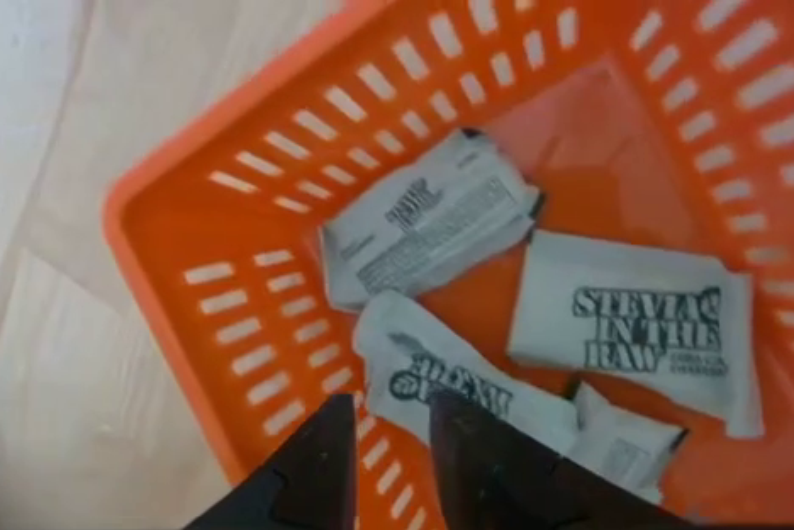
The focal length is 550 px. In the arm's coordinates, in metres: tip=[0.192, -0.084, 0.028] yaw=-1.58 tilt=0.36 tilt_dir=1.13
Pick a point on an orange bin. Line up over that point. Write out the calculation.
Orange bin: pixel (677, 109)
Going straight down, the gripper lands at: (412, 371)
Error right in the picture ≈ 0.051 m
Error up in the picture ≈ 0.058 m
Picture right, in the arm's axes = (cos(yaw), sin(yaw)) = (cos(-1.58), sin(-1.58)) = (-0.009, -1.000)
Picture up, in the arm's axes = (-sin(yaw), cos(yaw)) = (1.000, -0.009)
Move = error right × picture right + error up × picture up = 0.051 × (-0.009, -1.000) + 0.058 × (1.000, -0.009) = (0.058, -0.052) m
Goal = tip + move = (0.192, -0.084) + (0.058, -0.052) = (0.250, -0.136) m
Length of the move = √(0.058² + (-0.052)²) = 0.078 m
Lined up before the move (within 0.02 m)? 0.078 ≥ 0.02, so no
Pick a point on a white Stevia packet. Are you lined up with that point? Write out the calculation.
White Stevia packet: pixel (631, 313)
Going straight down, the gripper lands at: (412, 371)
Error right in the picture ≈ 0.047 m
Error up in the picture ≈ 0.015 m
Picture right, in the arm's axes = (cos(yaw), sin(yaw)) = (cos(-1.58), sin(-1.58)) = (-0.009, -1.000)
Picture up, in the arm's axes = (-sin(yaw), cos(yaw)) = (1.000, -0.009)
Move = error right × picture right + error up × picture up = 0.047 × (-0.009, -1.000) + 0.015 × (1.000, -0.009) = (0.015, -0.047) m
Goal = tip + move = (0.192, -0.084) + (0.015, -0.047) = (0.207, -0.131) m
Length of the move = √(0.015² + (-0.047)²) = 0.049 m
Lined up (within 0.02 m)? 0.049 ≥ 0.02, so no
